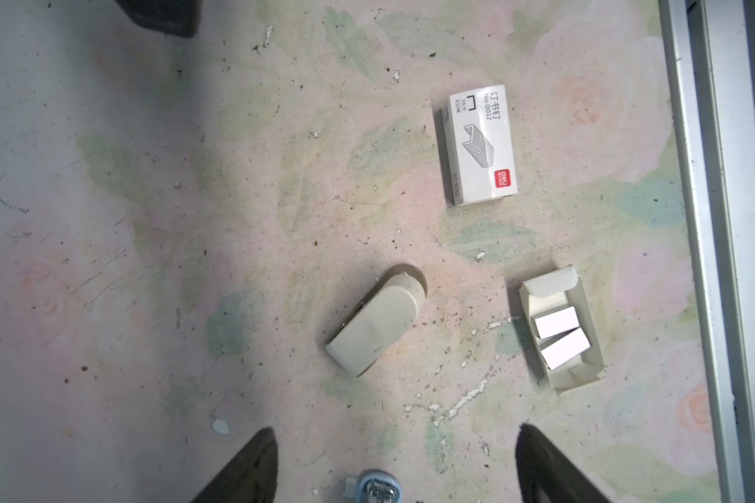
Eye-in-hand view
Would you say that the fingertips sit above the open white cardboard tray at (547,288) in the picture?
no

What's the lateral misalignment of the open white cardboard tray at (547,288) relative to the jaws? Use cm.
right by 8.6

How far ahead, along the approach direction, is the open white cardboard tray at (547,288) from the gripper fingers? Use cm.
8.4

